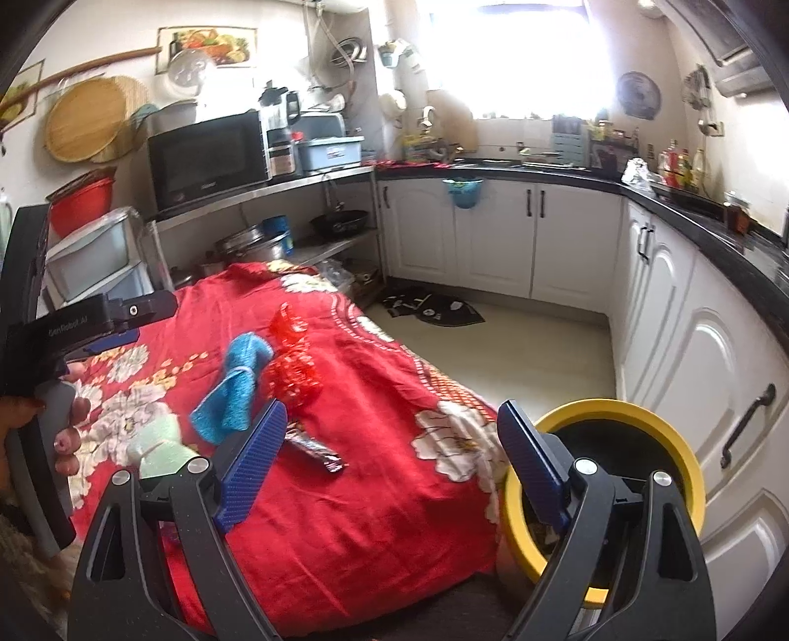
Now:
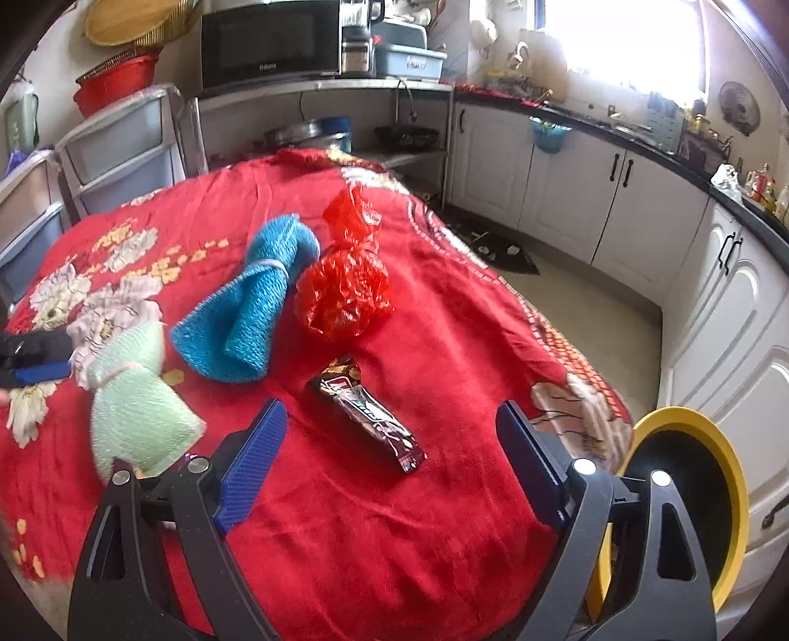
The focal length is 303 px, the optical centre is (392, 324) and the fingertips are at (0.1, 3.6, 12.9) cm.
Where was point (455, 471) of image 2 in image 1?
[365, 470]
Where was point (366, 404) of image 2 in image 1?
[309, 441]
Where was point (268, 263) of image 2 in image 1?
[240, 368]
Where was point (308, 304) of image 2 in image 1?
[268, 391]
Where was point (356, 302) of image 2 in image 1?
[295, 385]
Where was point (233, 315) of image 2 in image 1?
[224, 404]
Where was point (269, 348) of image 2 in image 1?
[250, 420]
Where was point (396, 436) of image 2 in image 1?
[327, 455]
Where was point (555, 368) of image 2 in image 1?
[430, 400]
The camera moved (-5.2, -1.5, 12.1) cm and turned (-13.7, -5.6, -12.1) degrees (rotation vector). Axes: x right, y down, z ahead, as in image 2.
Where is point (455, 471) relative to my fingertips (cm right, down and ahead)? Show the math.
Match in image 1: (365, 470)
Lens distortion: large, but it mostly cancels out here
Without the rotation = (365, 470) rotated by (13.7, 5.6, 12.1) degrees = (375, 383)
Parallax in y = 383 − 471 = -88 px
Pixels from centre = 383 − 324 = 59 px
Depth = (focal length × move down − pixels from centre × move ahead) ÷ parallax = (303 × (-1.5) − 59 × 12.1) ÷ (-88) = (-454.5 − 713.9) ÷ (-88) = -1168.4 ÷ (-88) = 13.3 cm
Right of the camera ≈ 3.1 cm
Down from the camera ≈ 7.2 cm
From the fingertips = (right, down, depth) − fingertips = (3.1, 7.2, 13.3) − (0.1, 3.6, 12.9) = (3.0, 3.6, 0.4) cm
Between the fingers? no
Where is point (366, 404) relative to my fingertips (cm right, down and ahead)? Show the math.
Match in image 1: (309, 441)
Lens distortion: too large to triangulate
Depth by eye ≈ 16.2 cm
Right of the camera = (x − centre x) × depth ÷ focal length = (366 − 392) × 16.2 ÷ 303 = -1.4 cm
Down from the camera = (y − centre y) × depth ÷ focal length = (404 − 324) × 16.2 ÷ 303 = 4.3 cm
From the fingertips = (right, down, depth) − fingertips = (-1.4, 4.3, 16.2) − (0.1, 3.6, 12.9) = (-1.5, 0.7, 3.3) cm
Between the fingers? no
